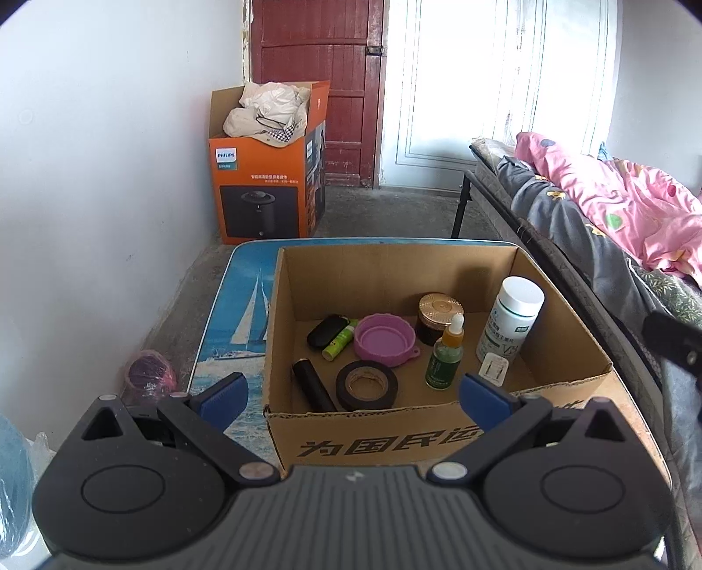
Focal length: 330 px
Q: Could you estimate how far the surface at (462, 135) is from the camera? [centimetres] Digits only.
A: 180.0
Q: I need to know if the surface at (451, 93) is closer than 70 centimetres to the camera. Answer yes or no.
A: no
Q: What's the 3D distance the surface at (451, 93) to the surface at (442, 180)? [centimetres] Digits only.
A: 59.2
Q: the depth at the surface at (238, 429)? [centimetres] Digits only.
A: 29.7
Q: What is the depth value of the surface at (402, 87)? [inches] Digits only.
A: 64.4
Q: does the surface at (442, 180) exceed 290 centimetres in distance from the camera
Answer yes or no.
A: no
